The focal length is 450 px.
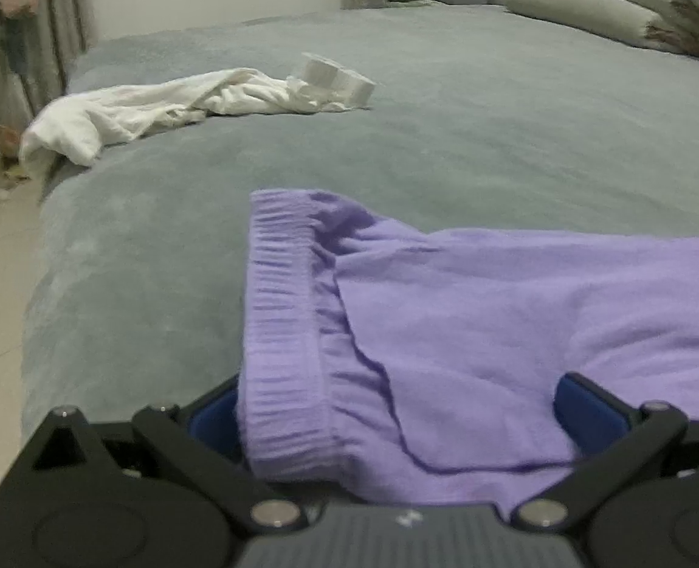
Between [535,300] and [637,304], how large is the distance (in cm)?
4.9

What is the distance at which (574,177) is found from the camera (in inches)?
11.50

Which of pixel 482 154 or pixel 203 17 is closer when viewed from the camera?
pixel 482 154

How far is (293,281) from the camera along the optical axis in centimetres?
15.9

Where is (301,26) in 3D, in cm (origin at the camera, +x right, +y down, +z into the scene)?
(-13.7, -62.9, 98.4)

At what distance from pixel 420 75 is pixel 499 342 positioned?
47.4cm

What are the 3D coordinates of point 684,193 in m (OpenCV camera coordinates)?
(0.258, -0.071, 0.276)

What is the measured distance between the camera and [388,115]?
387 millimetres

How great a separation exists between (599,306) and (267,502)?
6.18 inches

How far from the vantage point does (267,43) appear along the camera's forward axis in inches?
31.61

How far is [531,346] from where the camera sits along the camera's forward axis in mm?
157

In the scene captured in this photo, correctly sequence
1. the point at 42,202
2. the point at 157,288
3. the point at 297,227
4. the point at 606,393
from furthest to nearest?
1. the point at 42,202
2. the point at 157,288
3. the point at 297,227
4. the point at 606,393

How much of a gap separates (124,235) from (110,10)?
7.520 ft

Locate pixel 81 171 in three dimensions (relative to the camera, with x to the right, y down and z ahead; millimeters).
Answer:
(-219, -87, 311)

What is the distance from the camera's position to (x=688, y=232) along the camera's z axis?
23.5 centimetres

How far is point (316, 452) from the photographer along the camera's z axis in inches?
4.40

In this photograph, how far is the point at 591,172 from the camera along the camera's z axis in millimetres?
299

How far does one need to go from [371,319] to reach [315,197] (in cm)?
5.6

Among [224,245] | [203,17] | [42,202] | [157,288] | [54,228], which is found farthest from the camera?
[203,17]

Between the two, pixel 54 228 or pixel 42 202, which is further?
pixel 42 202

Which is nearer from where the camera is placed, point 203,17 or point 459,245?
point 459,245

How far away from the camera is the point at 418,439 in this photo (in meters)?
0.121

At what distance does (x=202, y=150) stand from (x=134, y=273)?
0.153 meters
